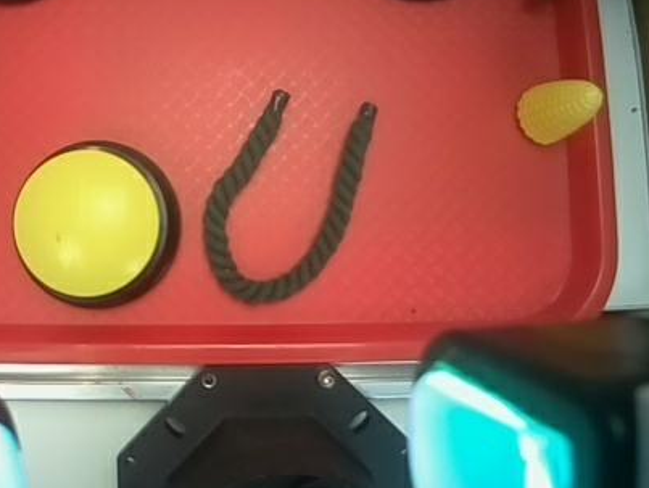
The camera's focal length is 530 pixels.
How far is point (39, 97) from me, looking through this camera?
257 millimeters.
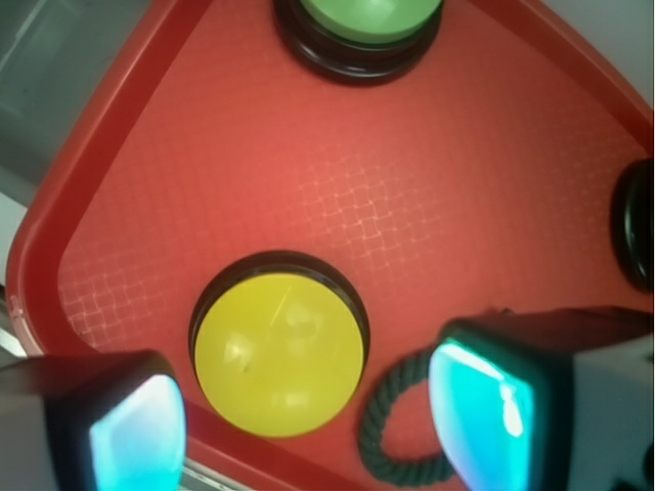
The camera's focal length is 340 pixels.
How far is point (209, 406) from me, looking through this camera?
165 millimeters.
